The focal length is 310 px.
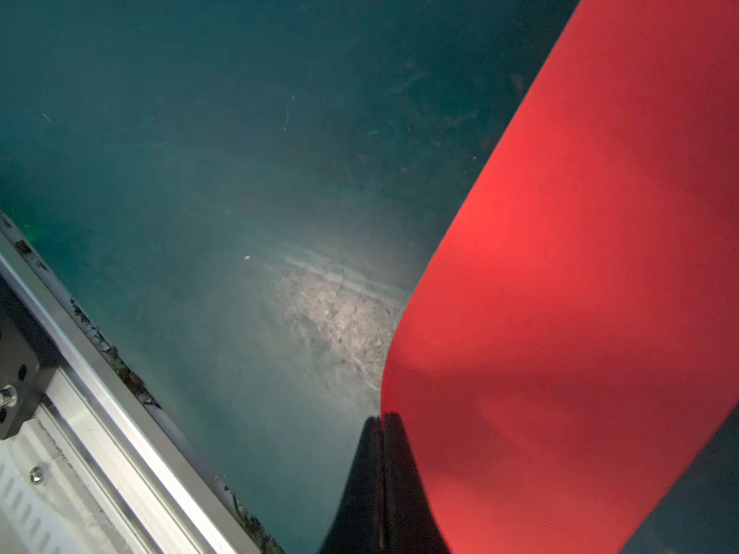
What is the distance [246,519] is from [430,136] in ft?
0.653

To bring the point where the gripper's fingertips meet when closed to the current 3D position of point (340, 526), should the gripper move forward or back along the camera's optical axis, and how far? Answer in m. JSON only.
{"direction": "back", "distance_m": 0.035}

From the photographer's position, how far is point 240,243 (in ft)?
0.508

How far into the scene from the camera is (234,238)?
0.510 ft

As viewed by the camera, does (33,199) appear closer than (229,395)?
No

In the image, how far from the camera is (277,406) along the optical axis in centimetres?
15.7

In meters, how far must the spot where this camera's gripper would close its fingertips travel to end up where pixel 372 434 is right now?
0.013

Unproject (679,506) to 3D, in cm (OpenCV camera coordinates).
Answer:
(10.7, 7.4, 11.0)

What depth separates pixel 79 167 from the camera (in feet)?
0.607

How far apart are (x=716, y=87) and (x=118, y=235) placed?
0.881 feet

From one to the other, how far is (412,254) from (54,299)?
231 mm

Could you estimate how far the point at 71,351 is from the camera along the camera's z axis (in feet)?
0.655

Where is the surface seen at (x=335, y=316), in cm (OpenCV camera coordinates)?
(-1.5, 1.6, 14.3)

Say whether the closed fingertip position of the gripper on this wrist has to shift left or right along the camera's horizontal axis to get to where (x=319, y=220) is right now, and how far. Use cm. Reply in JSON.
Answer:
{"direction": "left", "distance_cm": 2.3}

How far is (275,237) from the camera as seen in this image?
0.487 feet

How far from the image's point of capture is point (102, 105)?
0.575ft

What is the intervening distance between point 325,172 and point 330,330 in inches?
2.64

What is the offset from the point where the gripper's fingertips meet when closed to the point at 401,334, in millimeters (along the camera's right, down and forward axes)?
(13, -22, 37)

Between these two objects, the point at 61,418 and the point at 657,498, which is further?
the point at 61,418

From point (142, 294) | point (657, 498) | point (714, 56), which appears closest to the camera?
point (714, 56)

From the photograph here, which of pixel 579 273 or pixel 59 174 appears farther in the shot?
pixel 59 174

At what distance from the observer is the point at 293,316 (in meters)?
0.150

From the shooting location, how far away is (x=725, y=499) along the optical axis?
10.6cm

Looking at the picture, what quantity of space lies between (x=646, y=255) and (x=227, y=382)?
0.186 m

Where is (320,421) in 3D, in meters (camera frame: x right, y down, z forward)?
(-0.023, 0.063, 0.150)

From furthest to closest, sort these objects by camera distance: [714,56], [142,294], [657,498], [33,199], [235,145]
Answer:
[33,199]
[142,294]
[235,145]
[657,498]
[714,56]

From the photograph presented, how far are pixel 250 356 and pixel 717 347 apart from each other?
0.183 metres
